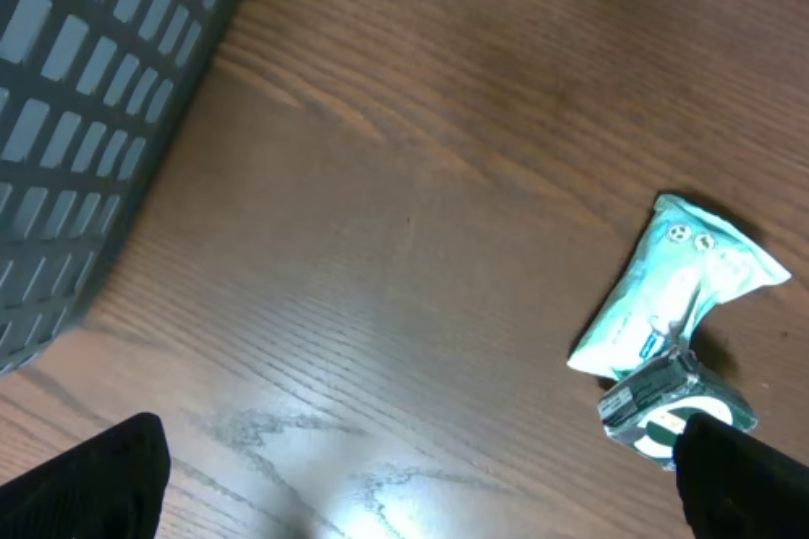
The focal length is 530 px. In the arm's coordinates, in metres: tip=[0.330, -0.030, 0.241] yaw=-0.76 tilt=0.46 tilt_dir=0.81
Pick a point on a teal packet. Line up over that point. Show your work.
Teal packet: pixel (698, 266)
Spot straight below the gripper: (414, 314)
Error right in the picture ≈ 0.168 m
Error up in the picture ≈ 0.033 m
Picture right, in the arm's axes = (cos(yaw), sin(yaw)) = (cos(-0.76), sin(-0.76)) = (0.725, -0.689)
Picture up, in the arm's axes = (-sin(yaw), cos(yaw)) = (0.689, 0.725)
Move = error right * picture right + error up * picture up = 0.168 * (0.725, -0.689) + 0.033 * (0.689, 0.725) = (0.145, -0.092) m
Target = tip + move = (0.330, -0.030) + (0.145, -0.092) = (0.475, -0.122) m
Distance to move = sqrt(0.145^2 + (-0.092)^2) = 0.172 m
Lined up before the move (within 0.02 m)? 0.172 >= 0.02, so no
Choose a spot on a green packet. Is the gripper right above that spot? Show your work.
Green packet: pixel (673, 389)
Spot straight below the gripper: (414, 314)
Error right in the picture ≈ 0.143 m
Error up in the picture ≈ -0.035 m
Picture right, in the arm's axes = (cos(yaw), sin(yaw)) = (cos(-0.76), sin(-0.76)) = (0.725, -0.689)
Picture up, in the arm's axes = (-sin(yaw), cos(yaw)) = (0.689, 0.725)
Move = error right * picture right + error up * picture up = 0.143 * (0.725, -0.689) + (-0.035) * (0.689, 0.725) = (0.080, -0.124) m
Target = tip + move = (0.330, -0.030) + (0.080, -0.124) = (0.410, -0.154) m
Distance to move = sqrt(0.080^2 + (-0.124)^2) = 0.148 m
Lined up (within 0.02 m)? 0.148 >= 0.02, so no
